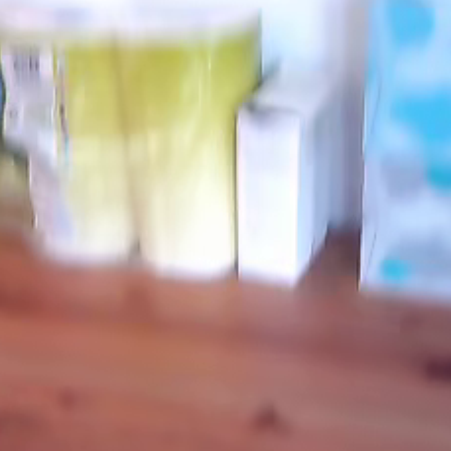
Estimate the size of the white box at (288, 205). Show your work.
Physical span ≈ 17.9 cm
Edge pixels: (288, 73), (288, 284)
Span in pixels = 284 - 73 = 211 px
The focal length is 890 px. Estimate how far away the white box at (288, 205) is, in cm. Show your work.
Distance from the camera = focal length × physical span / span in pixels = 890 × 17.9 / 211 = 75.5 cm
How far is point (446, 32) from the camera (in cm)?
61.2
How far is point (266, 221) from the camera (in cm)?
75.5
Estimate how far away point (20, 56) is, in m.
0.744
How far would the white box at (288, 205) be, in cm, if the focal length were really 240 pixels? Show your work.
Distance from the camera = focal length × physical span / span in pixels = 240 × 17.9 / 211 = 20.4 cm
